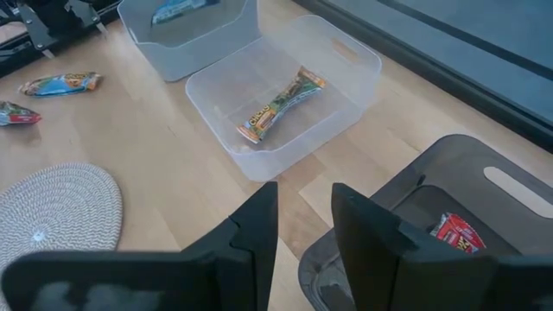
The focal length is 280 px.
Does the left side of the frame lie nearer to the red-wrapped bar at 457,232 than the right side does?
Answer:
No.
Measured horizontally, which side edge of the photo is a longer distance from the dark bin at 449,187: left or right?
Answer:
Left.
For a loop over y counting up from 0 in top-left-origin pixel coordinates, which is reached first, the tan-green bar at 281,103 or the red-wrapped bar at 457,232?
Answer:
The tan-green bar.
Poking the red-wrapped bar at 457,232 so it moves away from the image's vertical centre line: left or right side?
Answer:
Left.
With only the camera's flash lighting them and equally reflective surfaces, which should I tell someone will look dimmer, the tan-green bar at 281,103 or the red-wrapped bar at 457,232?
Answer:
The tan-green bar.
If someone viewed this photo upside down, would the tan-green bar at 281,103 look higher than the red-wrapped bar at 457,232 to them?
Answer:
No.
